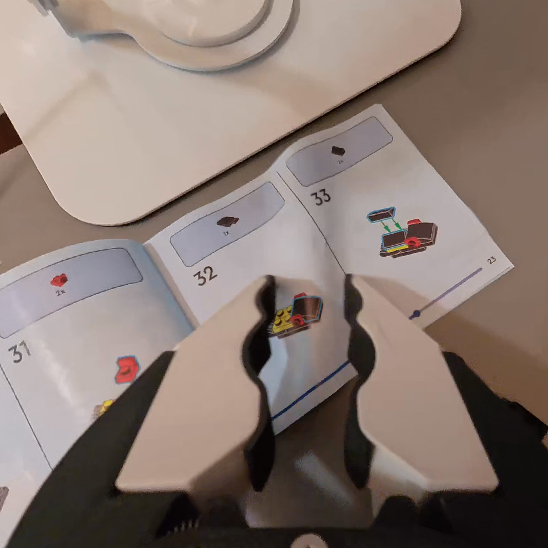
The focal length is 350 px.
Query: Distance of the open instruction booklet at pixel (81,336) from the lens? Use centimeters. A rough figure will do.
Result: 14 centimeters.
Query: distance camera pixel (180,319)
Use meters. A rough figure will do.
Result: 0.15 meters.
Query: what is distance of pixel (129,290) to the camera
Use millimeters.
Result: 145 millimeters.
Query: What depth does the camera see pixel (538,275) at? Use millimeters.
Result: 142 millimeters.
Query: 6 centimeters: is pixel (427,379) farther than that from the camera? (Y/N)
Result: Y.
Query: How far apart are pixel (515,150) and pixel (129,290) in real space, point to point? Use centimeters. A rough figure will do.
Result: 19 centimeters.
